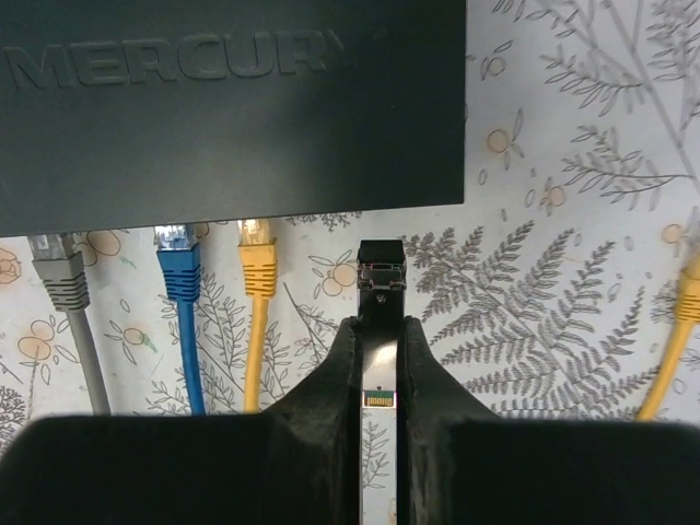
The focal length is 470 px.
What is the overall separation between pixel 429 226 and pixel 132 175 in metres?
0.107

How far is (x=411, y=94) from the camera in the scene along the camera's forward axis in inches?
5.75

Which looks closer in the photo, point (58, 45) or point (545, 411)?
point (58, 45)

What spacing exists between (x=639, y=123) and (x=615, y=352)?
0.105m

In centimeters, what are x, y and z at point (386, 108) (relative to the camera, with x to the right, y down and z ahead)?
(1.2, -4.8, 14.8)

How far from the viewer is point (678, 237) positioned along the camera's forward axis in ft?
0.627

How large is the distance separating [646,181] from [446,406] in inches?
6.19

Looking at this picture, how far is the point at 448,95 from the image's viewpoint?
146 mm

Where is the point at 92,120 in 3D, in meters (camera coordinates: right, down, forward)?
(-0.078, -0.043, 0.149)

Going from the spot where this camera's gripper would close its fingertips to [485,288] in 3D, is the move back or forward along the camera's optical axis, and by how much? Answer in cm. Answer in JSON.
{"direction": "forward", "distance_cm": 5.0}

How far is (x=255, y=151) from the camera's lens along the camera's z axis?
15.2 cm

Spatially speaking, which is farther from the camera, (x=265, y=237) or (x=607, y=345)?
(x=607, y=345)

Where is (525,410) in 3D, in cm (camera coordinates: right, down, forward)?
(8.6, 7.3, 22.4)

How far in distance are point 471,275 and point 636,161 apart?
7.8cm

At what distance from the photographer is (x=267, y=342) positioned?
209mm

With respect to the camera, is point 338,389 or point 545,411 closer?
point 338,389

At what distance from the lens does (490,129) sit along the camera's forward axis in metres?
0.174

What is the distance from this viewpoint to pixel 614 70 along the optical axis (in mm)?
166

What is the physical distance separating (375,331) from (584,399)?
15.2 cm

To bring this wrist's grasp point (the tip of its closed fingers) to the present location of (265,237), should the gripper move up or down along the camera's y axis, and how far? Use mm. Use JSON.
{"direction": "up", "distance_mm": 29}

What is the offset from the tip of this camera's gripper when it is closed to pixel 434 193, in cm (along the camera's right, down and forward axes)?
(1.9, -4.3, 0.9)

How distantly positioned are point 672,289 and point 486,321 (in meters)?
0.085

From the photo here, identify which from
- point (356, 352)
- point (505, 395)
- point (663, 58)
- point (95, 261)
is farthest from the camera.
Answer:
point (505, 395)

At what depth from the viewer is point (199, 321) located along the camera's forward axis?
20.4 cm

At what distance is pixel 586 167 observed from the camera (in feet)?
0.589

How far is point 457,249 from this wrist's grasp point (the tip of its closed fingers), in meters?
0.061

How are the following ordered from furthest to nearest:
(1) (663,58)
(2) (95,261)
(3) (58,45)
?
(2) (95,261) → (1) (663,58) → (3) (58,45)
